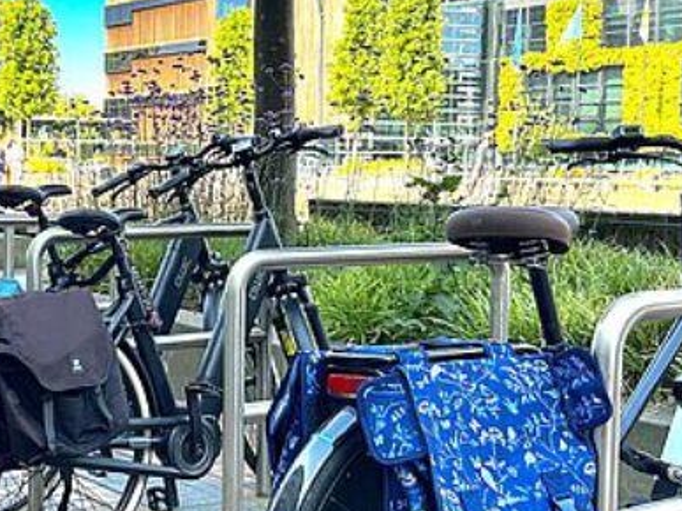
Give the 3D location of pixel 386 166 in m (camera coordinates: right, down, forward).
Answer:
(0.32, -0.64, 9.63)

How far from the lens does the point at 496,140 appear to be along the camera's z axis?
30.9ft

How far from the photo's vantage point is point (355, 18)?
55.7 m

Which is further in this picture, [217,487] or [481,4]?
[481,4]

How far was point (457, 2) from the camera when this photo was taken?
243 ft

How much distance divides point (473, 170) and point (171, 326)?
4.40 metres

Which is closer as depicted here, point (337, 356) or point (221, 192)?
point (337, 356)

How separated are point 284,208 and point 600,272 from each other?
6.35 feet

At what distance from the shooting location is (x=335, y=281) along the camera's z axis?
6.30m

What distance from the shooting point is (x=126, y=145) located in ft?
38.7

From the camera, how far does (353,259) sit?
3896 millimetres

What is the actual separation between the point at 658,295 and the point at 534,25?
6596cm

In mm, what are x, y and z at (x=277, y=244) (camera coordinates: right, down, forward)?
(-209, -37, 4352)

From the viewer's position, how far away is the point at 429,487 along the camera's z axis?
2275mm

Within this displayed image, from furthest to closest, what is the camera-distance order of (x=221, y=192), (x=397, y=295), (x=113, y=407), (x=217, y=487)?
(x=221, y=192) → (x=397, y=295) → (x=217, y=487) → (x=113, y=407)

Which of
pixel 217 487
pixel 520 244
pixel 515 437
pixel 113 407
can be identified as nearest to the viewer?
pixel 515 437

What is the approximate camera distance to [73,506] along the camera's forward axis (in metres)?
4.58

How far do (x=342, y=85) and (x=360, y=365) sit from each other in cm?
5234

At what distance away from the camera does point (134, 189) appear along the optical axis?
10.3 meters

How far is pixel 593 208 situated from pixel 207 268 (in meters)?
4.97

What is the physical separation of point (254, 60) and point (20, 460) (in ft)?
14.0

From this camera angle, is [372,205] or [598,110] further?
[598,110]

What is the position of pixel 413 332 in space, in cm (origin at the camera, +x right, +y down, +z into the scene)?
(31, 33, 584)
